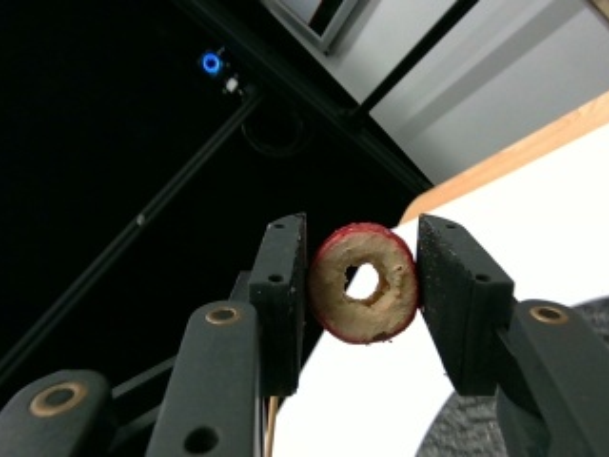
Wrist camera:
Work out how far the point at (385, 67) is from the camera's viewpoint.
About 1.630m.
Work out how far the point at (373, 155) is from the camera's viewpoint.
About 1.596m.
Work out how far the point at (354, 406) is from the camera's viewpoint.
About 0.371m.
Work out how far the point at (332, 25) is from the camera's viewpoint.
About 1.615m.
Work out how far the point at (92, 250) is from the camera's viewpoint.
About 1.240m.
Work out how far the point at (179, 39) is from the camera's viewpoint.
About 1.528m.
